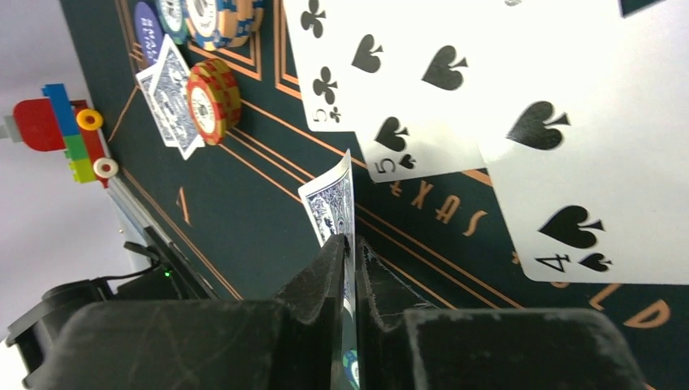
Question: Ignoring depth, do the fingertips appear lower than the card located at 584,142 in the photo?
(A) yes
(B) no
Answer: (A)

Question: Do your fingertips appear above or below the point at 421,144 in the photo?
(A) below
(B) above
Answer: (A)

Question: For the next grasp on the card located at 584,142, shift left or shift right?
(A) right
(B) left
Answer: (A)

